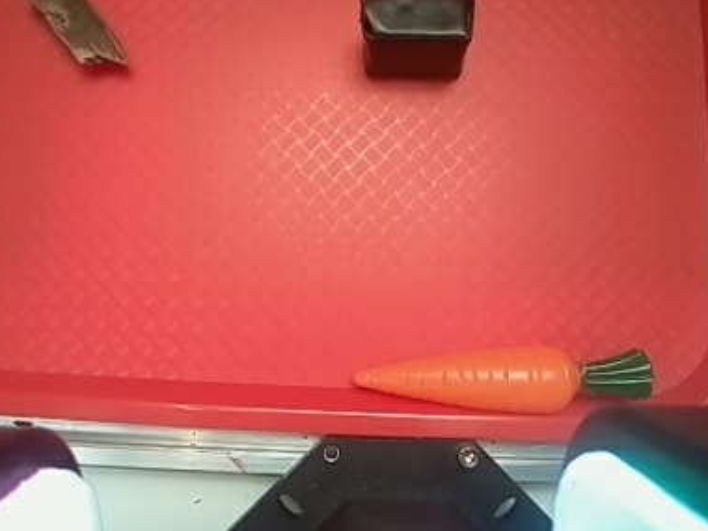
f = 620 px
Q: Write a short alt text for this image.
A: A carrot and two other small objects on a textured red tray.
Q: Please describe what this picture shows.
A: A red tray seen from above holds a toy-like orange carrot with a green top, a small black box-shaped object and a rough brown piece, with parts of a gripper visible along the bottom edge.
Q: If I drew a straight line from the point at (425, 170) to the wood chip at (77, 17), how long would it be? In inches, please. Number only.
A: 7.3
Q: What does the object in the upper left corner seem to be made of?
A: Wood or bark
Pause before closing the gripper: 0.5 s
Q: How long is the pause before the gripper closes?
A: 0.5 s
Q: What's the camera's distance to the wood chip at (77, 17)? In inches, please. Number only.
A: 11.1
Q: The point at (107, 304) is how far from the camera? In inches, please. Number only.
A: 11.3
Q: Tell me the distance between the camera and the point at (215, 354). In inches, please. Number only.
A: 11.4
